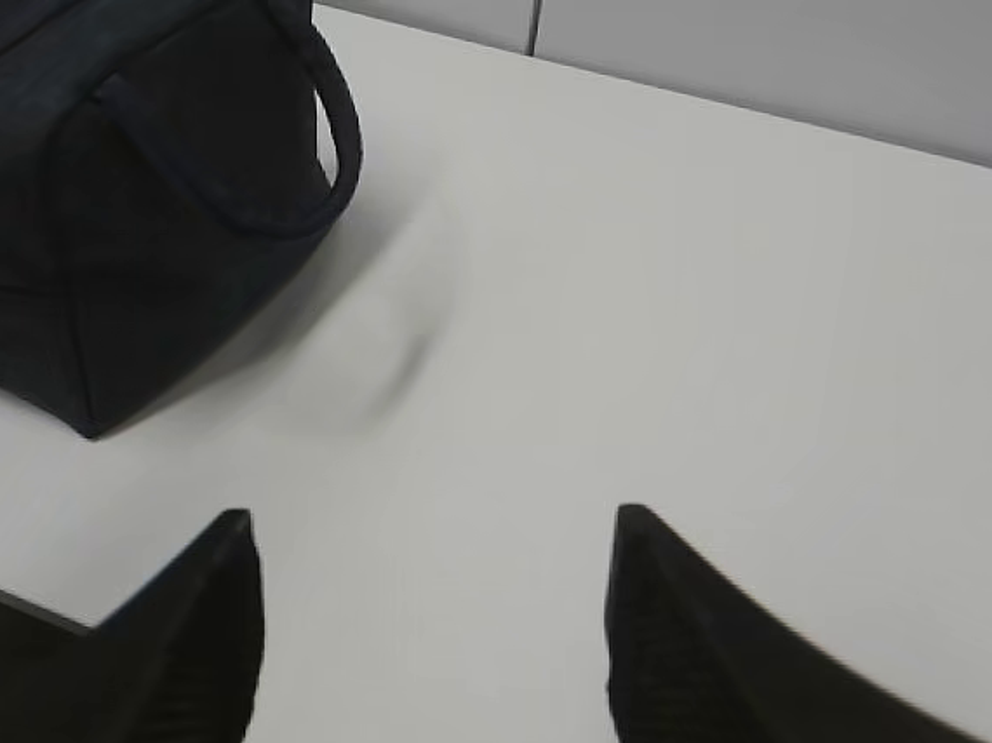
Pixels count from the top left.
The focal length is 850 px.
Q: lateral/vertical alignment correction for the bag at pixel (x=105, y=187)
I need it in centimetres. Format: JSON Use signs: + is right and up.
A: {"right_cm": -12.9, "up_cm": 0.2}
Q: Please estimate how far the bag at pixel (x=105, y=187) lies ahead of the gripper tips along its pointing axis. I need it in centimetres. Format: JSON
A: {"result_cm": 25.8}
